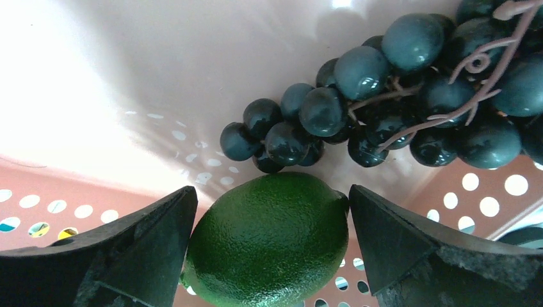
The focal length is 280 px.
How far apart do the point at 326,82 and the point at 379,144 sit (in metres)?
0.03

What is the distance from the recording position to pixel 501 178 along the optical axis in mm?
120

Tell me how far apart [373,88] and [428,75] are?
1.8cm

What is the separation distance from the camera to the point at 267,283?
0.341ft

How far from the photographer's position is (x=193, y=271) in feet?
0.38

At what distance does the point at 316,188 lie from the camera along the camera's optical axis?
0.411 ft

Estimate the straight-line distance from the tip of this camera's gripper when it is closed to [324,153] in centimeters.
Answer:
3.5

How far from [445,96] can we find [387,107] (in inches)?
0.73

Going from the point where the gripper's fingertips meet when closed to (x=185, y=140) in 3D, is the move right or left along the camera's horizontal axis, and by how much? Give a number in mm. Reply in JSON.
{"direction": "left", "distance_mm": 47}

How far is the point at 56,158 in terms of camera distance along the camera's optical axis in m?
0.17

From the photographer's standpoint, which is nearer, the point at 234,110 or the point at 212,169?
the point at 234,110

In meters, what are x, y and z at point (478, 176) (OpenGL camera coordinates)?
(0.097, -0.009, -0.131)

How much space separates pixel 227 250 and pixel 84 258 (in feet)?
0.18

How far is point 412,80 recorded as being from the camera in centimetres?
9.6

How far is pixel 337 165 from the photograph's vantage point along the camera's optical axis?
0.16 metres

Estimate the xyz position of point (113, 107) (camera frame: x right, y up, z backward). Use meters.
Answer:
(-0.081, 0.025, -0.139)

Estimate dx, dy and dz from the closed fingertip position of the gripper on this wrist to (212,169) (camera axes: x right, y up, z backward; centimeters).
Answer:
(-3.5, 1.1, -1.4)

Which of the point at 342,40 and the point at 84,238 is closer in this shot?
the point at 84,238

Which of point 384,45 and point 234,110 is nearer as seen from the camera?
point 384,45

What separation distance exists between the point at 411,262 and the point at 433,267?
12 millimetres

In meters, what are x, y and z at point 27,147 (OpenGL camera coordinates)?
(-0.144, 0.005, -0.160)

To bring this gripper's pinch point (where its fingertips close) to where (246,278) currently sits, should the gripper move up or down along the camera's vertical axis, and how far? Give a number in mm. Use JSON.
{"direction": "down", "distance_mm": 28}

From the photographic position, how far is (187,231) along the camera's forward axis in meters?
0.13

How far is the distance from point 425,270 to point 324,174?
3.56 inches

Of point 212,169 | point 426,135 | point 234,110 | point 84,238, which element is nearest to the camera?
point 84,238

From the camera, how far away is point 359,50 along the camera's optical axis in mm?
96

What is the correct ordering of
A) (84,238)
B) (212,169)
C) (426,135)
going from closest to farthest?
(84,238), (426,135), (212,169)
